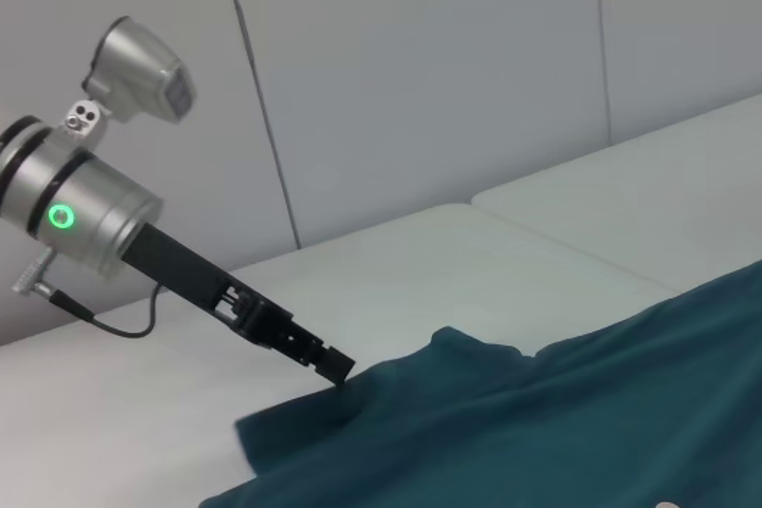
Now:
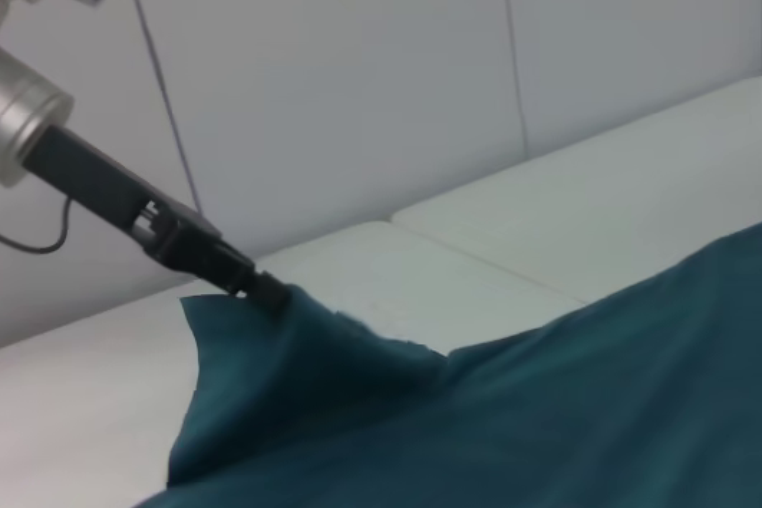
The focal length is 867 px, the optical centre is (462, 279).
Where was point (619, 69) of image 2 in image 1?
[708, 53]
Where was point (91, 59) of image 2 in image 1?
[183, 36]
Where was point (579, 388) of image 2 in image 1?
[671, 378]
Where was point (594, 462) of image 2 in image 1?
[691, 455]
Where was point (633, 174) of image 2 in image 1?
[723, 161]
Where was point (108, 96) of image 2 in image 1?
[199, 73]
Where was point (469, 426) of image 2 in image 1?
[558, 413]
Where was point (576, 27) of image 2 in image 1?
[666, 10]
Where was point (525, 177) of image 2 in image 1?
[609, 162]
